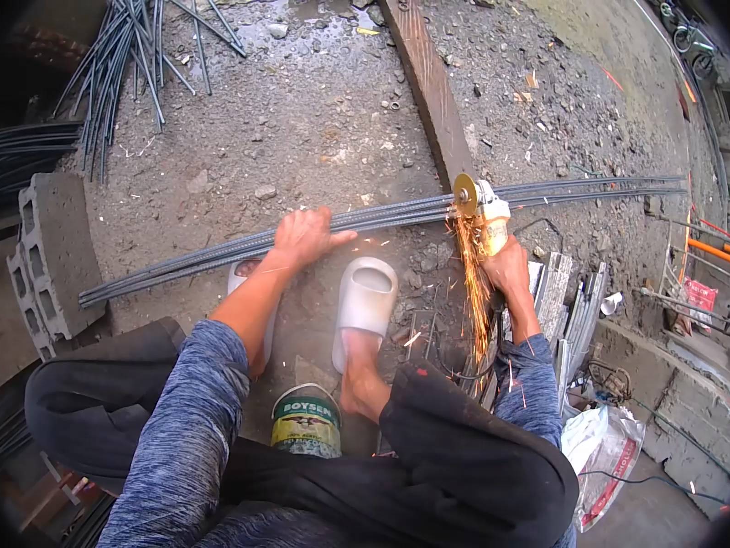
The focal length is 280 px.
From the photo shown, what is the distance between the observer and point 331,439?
1.736 feet

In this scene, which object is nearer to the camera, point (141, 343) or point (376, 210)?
point (141, 343)

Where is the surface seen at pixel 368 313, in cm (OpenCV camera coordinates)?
(0.8, 7.9, 56.6)

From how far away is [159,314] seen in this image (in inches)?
21.62

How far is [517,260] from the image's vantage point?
45.9cm

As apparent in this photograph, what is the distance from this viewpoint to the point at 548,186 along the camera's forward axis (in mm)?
652

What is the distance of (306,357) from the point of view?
24.69 inches

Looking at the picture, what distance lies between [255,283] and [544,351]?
1.498ft

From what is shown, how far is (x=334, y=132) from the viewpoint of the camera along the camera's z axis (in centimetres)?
53.2

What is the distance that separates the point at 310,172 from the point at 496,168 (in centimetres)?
45.4

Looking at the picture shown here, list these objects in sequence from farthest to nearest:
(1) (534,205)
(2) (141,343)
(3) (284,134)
1. (1) (534,205)
2. (3) (284,134)
3. (2) (141,343)

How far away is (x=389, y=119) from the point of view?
541mm

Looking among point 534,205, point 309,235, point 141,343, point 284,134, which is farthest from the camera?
point 534,205

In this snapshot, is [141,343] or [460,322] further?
[460,322]

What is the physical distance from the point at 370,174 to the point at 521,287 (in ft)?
1.208

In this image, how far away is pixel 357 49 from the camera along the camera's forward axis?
0.489 m

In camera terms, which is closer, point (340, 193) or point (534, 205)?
point (340, 193)

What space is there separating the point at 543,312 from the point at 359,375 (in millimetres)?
517

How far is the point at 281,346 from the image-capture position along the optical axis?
2.015 feet

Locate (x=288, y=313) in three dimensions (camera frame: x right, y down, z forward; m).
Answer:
(-0.170, 0.087, 0.606)

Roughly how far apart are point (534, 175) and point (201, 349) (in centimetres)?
82.3

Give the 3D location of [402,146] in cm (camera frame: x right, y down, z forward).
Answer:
(8.0, -27.1, 55.1)

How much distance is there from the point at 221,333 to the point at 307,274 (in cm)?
31.5
